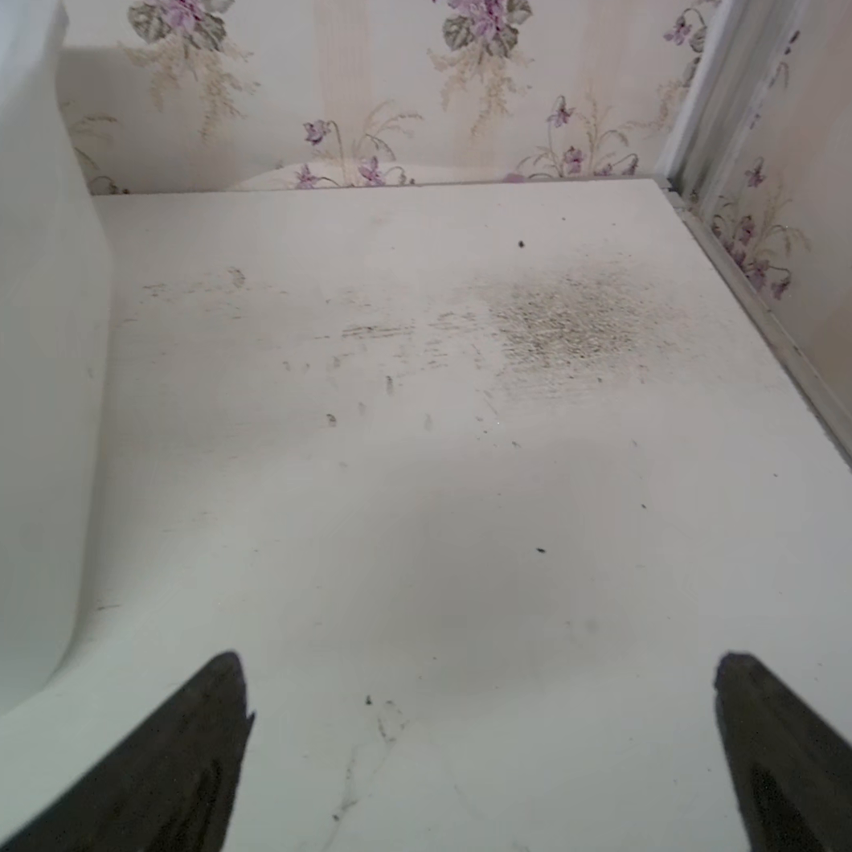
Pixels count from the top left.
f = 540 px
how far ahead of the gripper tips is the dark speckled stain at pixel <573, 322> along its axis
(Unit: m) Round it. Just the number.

0.29

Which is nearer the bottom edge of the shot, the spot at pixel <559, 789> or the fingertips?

the spot at pixel <559, 789>

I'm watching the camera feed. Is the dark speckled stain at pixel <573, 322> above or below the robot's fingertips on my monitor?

above

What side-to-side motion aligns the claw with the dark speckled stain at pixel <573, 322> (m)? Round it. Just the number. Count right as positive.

0.07

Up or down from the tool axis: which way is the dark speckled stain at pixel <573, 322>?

down

